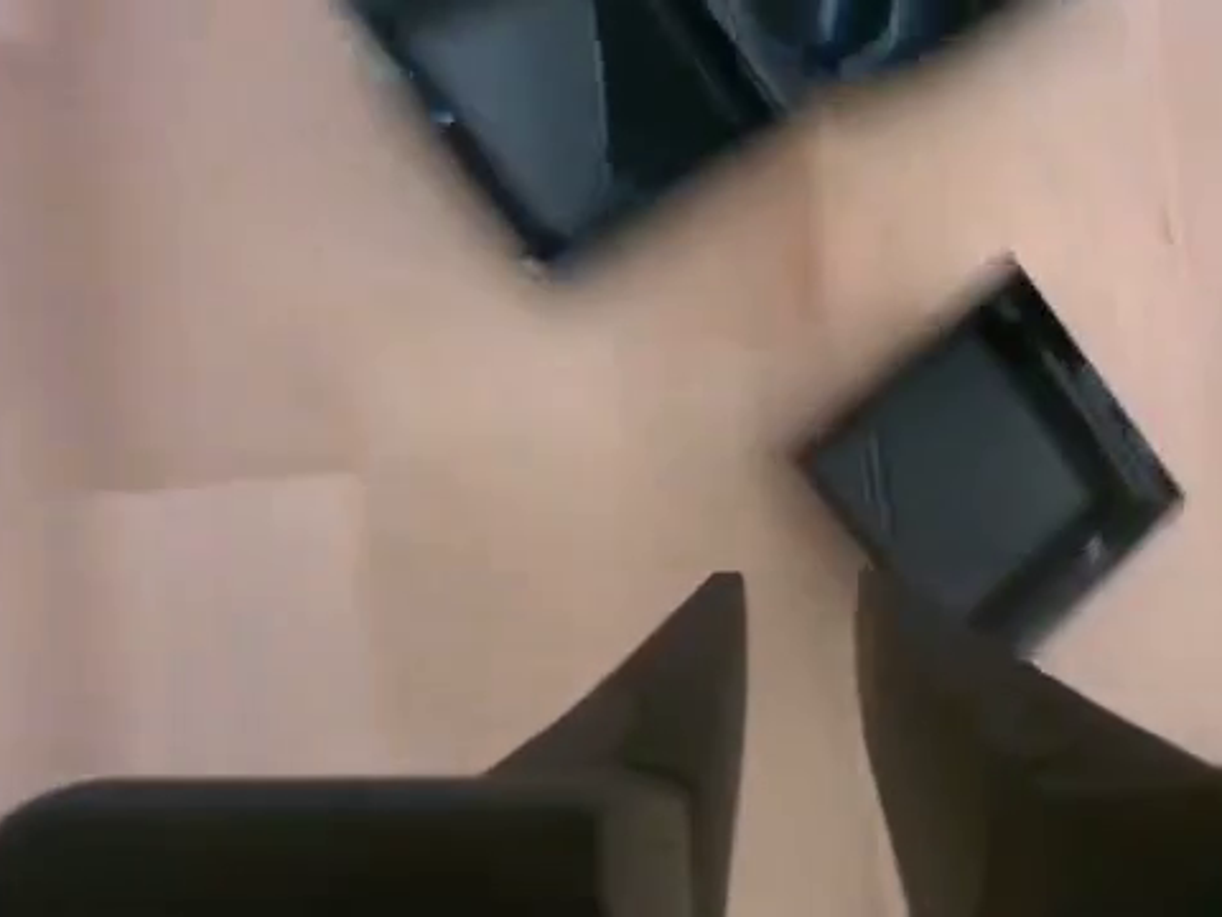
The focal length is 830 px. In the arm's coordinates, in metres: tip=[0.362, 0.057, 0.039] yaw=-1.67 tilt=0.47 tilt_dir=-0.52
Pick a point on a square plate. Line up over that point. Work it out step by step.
Square plate: at (991, 459)
Going straight down, the gripper lands at: (727, 577)
Offset right in the image ≈ 0.054 m
Offset up in the image ≈ 0.023 m
Image right, in the arm's axes = (cos(yaw), sin(yaw)) = (cos(-1.67), sin(-1.67)) = (-0.099, -0.995)
Image up, in the arm's axes = (-sin(yaw), cos(yaw)) = (0.995, -0.099)
Move = offset right · image right + offset up · image up = 0.054 · (-0.099, -0.995) + 0.023 · (0.995, -0.099) = (0.018, -0.056) m
Goal = tip + move = (0.362, 0.057) + (0.018, -0.056) = (0.380, 0.001) m
Distance to move = √(0.018² + (-0.056)²) = 0.059 m
Lined up to begin with (within 0.02 m)? 0.059 ≥ 0.02, so no
